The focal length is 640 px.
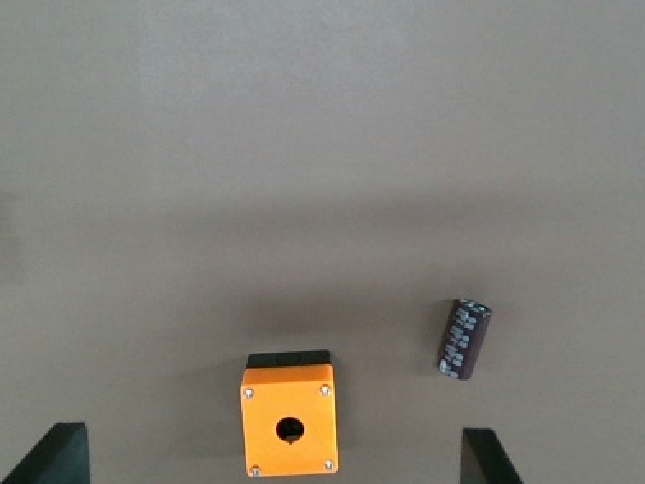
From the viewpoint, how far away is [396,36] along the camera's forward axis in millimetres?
493

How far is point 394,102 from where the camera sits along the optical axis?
50.4cm

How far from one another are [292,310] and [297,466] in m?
0.12

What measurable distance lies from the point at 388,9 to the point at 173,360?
34.1 cm

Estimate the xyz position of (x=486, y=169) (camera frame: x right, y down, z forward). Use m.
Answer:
(0.135, -0.060, 0.519)

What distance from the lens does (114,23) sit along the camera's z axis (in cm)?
48.5

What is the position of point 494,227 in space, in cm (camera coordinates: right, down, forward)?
(14.4, -1.3, 53.0)

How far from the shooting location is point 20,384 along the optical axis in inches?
21.70

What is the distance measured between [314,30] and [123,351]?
312mm

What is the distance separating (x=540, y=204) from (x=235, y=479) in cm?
36.0

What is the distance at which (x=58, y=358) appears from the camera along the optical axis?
1.793ft

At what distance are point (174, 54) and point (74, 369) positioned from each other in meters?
0.28

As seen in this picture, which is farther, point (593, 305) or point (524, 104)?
point (593, 305)

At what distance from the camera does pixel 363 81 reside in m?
0.50

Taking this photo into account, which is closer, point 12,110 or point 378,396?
point 12,110

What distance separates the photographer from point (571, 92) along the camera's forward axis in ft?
1.66

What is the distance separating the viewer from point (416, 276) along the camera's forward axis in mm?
538

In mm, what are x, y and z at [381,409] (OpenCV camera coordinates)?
(52, 147, 565)

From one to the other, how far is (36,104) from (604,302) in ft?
1.64

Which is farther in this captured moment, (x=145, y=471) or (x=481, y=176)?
(x=145, y=471)

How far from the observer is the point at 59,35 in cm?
48.6
